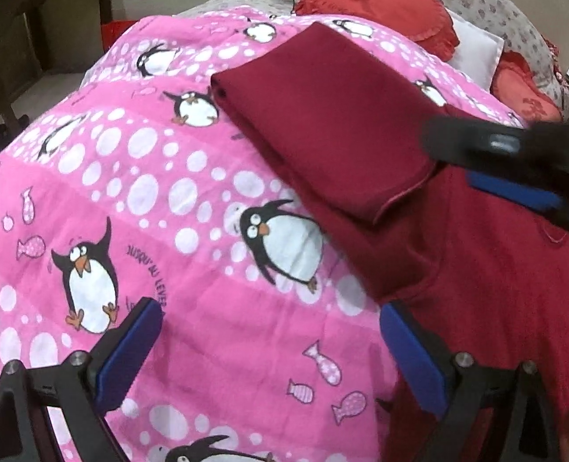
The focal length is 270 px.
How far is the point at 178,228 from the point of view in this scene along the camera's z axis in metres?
0.138

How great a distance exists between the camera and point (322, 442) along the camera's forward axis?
10.2 cm

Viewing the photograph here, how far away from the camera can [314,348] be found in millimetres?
126

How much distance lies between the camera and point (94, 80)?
0.233 m

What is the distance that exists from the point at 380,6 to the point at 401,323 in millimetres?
679

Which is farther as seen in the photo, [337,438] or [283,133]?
[283,133]

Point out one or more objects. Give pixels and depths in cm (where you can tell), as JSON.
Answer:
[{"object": "dark red short-sleeved shirt", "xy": [501, 276]}, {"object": "pink penguin quilt", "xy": [148, 197], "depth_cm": 13.8}]

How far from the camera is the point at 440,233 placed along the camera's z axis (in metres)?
0.160

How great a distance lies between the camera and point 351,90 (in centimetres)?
14.4

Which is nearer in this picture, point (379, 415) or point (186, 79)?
point (379, 415)

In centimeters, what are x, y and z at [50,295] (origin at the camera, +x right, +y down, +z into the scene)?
(-12.0, 3.5, 9.8)

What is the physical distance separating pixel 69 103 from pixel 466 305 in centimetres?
37.4

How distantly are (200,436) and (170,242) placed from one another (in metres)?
0.100

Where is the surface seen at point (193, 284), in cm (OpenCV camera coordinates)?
(-4.5, 2.7, 12.8)

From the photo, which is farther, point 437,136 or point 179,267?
point 179,267

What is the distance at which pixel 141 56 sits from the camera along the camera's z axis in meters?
0.222

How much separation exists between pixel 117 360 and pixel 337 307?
0.109 metres

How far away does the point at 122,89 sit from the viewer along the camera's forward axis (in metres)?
0.180
